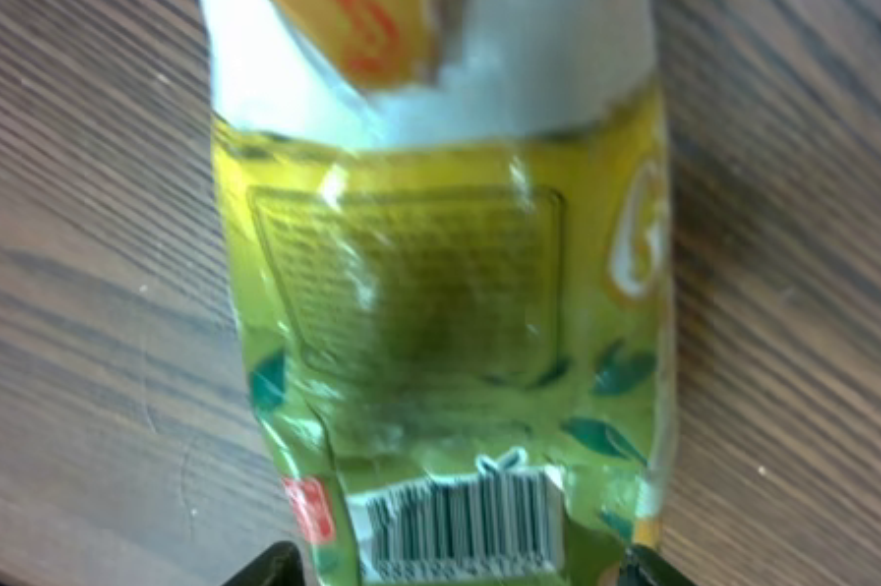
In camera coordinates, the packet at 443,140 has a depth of 7.1 cm.
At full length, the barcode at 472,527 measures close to 3.0 cm.
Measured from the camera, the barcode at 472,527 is 9.4 cm away.
